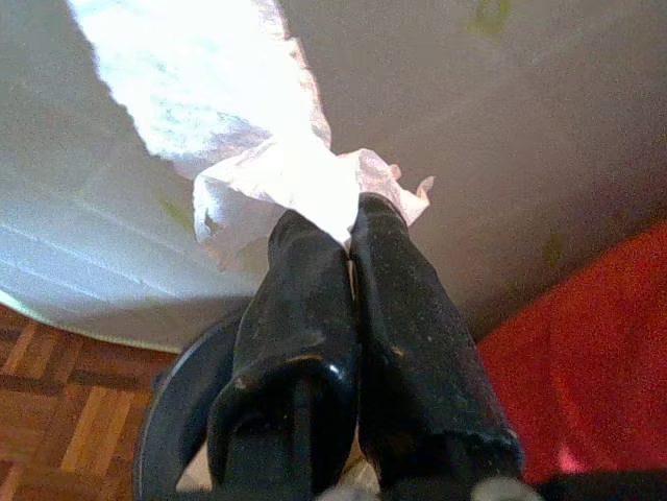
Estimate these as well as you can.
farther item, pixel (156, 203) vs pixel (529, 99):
Pixel (156, 203)
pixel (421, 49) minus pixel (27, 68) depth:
-3 cm
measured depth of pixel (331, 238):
7 cm
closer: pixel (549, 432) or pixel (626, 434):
Pixel (626, 434)
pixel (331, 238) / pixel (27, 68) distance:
25 cm
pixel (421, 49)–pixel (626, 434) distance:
21 cm
